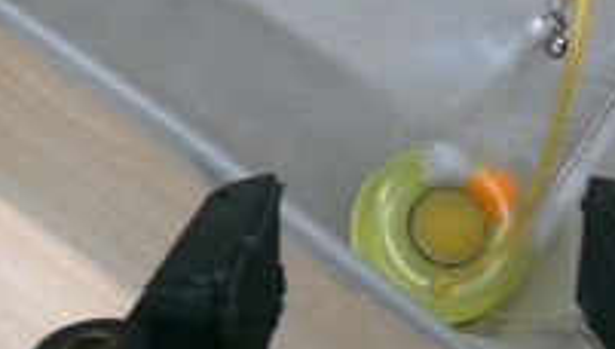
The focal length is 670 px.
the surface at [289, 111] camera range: 37.9 cm
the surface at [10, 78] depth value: 41.1 cm
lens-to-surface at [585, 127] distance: 35.9 cm
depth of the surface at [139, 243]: 38.3 cm
